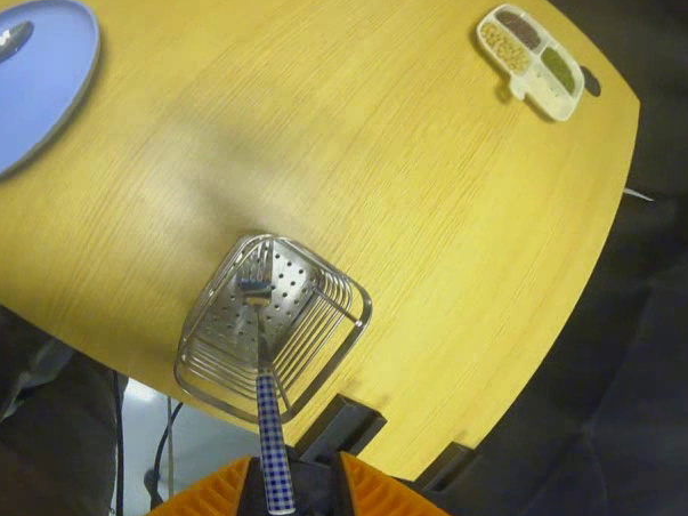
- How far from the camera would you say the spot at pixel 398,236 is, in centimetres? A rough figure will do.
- ~32 cm
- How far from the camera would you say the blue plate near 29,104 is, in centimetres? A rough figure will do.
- ~19 cm
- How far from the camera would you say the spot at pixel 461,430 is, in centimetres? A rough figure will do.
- ~37 cm
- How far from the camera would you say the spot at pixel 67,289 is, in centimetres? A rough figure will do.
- ~23 cm
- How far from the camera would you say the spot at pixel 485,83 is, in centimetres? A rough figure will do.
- ~33 cm
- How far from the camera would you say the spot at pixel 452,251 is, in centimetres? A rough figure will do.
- ~34 cm
